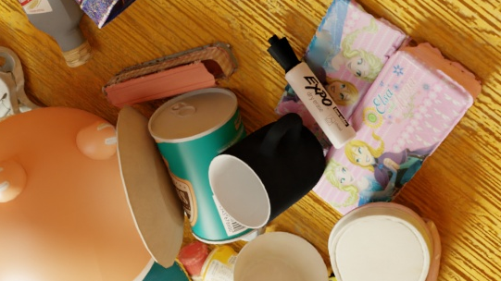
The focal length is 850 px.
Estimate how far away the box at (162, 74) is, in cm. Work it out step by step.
Opposite edges: (103, 92), (236, 58)
Physical size ≈ 15.1 cm
Size in pixels = √((236 - 103)² + (92 - 58)²) = 137 px
Distance = focal length · physical size / size in pixels = 850 · 15.1 / 137 = 93.7 cm
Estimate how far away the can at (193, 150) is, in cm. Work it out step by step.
Opposite edges: (187, 92), (227, 242)
Physical size ≈ 17.4 cm
Size in pixels = √((227 - 187)² + (242 - 92)²) = 155 px
Distance = focal length · physical size / size in pixels = 850 · 17.4 / 155 = 95.4 cm
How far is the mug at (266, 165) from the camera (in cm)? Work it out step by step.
Opposite edges: (217, 206), (317, 138)
Physical size ≈ 12.2 cm
Size in pixels = √((317 - 217)² + (206 - 138)²) = 121 px
Distance = focal length · physical size / size in pixels = 850 · 12.2 / 121 = 85.7 cm
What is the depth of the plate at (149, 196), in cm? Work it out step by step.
Opposite edges: (118, 112), (176, 257)
Physical size ≈ 17.6 cm
Size in pixels = √((176 - 118)² + (257 - 112)²) = 156 px
Distance = focal length · physical size / size in pixels = 850 · 17.6 / 156 = 95.9 cm
